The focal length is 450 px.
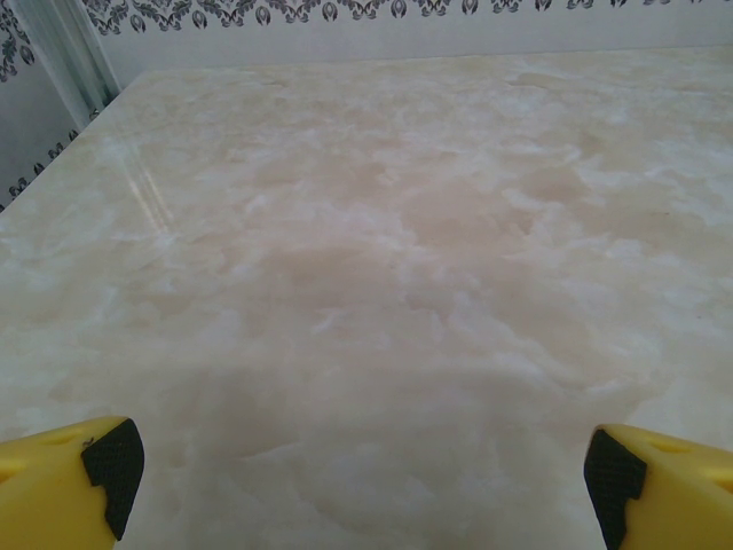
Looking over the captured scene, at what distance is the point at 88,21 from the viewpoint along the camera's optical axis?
16.15 inches

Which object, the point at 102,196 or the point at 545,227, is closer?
the point at 545,227

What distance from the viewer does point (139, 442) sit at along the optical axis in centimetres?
9.4

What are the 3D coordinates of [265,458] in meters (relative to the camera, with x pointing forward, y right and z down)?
(0.165, -0.034, 0.066)

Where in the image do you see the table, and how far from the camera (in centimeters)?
(144, 189), 29.7 centimeters

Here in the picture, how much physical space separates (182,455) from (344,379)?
0.07 metres

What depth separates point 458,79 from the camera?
14.65 inches

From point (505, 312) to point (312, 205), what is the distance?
129 millimetres

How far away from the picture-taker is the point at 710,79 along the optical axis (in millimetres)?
339

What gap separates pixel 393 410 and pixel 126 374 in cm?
11.7

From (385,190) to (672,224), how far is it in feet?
0.51

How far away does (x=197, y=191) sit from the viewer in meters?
0.29

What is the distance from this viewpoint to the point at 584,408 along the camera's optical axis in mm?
169

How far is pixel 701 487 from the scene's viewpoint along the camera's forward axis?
65 mm

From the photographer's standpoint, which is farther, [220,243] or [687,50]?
[687,50]

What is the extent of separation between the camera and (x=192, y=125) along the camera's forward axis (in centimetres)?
35.5

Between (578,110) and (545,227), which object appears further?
(578,110)

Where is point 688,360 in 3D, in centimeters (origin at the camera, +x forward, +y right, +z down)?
(17.9, 13.3, 3.3)
